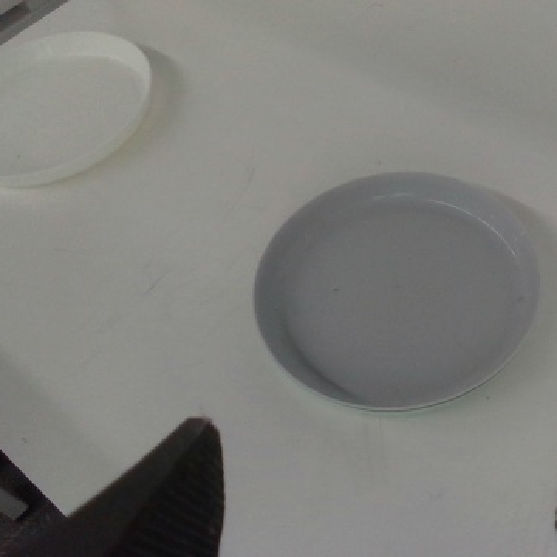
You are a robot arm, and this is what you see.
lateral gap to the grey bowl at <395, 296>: right 0.019 m
